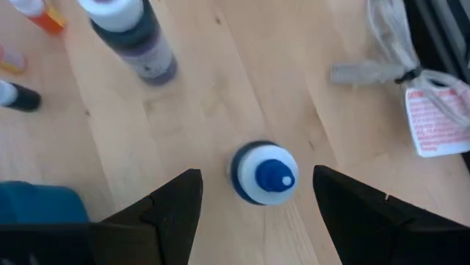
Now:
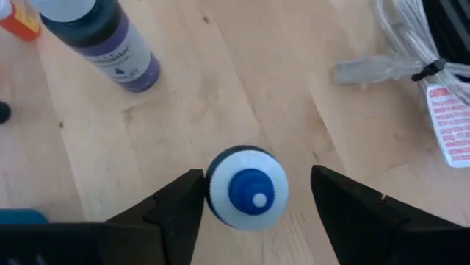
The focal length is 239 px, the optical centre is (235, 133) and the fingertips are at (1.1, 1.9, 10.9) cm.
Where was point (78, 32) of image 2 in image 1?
[124, 39]
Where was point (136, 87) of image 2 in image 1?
[156, 81]
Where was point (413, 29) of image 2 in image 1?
[398, 40]
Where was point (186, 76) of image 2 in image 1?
[201, 73]
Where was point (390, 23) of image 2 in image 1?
[379, 33]
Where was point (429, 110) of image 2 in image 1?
[406, 109]
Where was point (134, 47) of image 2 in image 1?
[162, 49]
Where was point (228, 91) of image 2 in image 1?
[238, 87]
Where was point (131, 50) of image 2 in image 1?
[160, 52]
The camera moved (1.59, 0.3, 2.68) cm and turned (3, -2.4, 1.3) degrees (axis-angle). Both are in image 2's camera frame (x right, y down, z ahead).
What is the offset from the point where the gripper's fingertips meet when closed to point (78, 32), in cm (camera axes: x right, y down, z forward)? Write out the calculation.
Same point in image 1: (124, 39)
Lens distortion: small
With the camera's turn undone = (124, 39) rotated by (-3, 2.4, -1.3) degrees = (136, 57)
Disparity in x = 136 − 78 = 58 px
Pixels from centre = 136 − 235 = -99 px
Depth = (focal length × move right − pixels from centre × move ahead) ÷ disparity = (239 × 1.59 − (-99) × 2.68) ÷ 58 = (380.01 − (-265.32)) ÷ 58 = 645.33 ÷ 58 = 11.1 cm
Right of the camera ≈ -7.4 cm
Down from the camera ≈ -4.8 cm
From the fingertips = (right, down, depth) − fingertips = (-7.4, -4.8, 11.1) − (1.1, 1.9, 10.9) = (-8.5, -6.7, 0.2) cm
Is that point where the fingertips would close? no
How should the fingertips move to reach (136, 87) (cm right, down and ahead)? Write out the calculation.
Same point in image 1: (156, 81)
Lens distortion: small
With the camera's turn undone = (156, 81) rotated by (-3, 2.4, -1.3) degrees = (167, 96)
Disparity in x = 167 − 136 = 31 px
Pixels from centre = 167 − 235 = -68 px
Depth = (focal length × move right − pixels from centre × move ahead) ÷ disparity = (239 × 1.59 − (-68) × 2.68) ÷ 31 = (380.01 − (-182.24)) ÷ 31 = 562.25 ÷ 31 = 18.1 cm
Right of the camera = (x − centre x) × depth ÷ focal length = (136 − 235) × 18.1 ÷ 239 = -7.5 cm
Down from the camera = (y − centre y) × depth ÷ focal length = (87 − 133) × 18.1 ÷ 239 = -3.5 cm
From the fingertips = (right, down, depth) − fingertips = (-7.5, -3.5, 18.1) − (1.1, 1.9, 10.9) = (-8.6, -5.4, 7.2) cm
Is that point where the fingertips would close? no
